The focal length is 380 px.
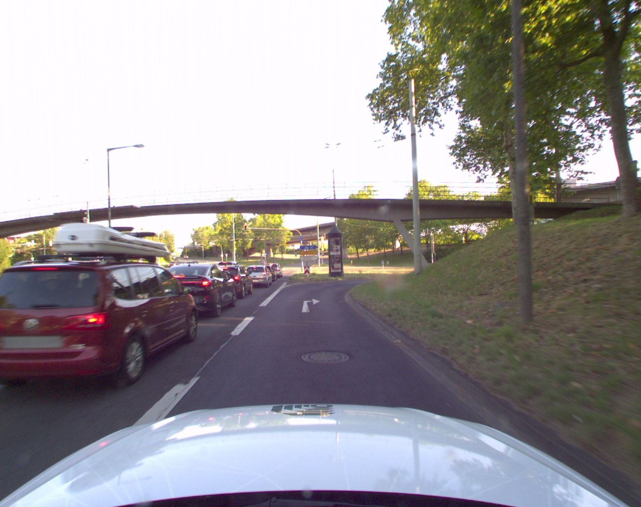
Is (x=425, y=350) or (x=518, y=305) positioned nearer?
(x=425, y=350)

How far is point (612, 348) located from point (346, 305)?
8.79 metres

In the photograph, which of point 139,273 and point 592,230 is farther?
point 592,230

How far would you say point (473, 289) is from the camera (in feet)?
38.1

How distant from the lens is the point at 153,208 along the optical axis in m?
33.0

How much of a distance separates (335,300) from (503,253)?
6368 millimetres

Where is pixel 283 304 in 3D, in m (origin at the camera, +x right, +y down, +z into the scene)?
(-1.42, 1.84, 13.71)

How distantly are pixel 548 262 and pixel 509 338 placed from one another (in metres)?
5.15

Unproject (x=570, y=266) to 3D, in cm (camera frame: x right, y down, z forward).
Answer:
(576, 30, 916)

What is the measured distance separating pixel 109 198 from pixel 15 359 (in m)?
33.3

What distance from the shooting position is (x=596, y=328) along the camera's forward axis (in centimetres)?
591

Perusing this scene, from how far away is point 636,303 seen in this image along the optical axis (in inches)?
243

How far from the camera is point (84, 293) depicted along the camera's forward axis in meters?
4.31

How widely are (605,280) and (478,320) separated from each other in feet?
7.69

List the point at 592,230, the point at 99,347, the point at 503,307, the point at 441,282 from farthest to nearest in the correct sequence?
the point at 441,282
the point at 592,230
the point at 503,307
the point at 99,347

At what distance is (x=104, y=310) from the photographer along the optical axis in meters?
4.32

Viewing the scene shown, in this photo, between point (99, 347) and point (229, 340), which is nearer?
point (99, 347)

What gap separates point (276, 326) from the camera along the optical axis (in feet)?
29.1

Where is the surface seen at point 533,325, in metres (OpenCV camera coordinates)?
(3.61, 1.22, 6.71)

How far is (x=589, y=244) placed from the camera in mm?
9708

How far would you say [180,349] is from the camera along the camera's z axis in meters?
6.32

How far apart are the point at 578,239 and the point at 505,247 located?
4318 millimetres

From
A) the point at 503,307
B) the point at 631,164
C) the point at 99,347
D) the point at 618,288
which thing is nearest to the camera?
the point at 99,347
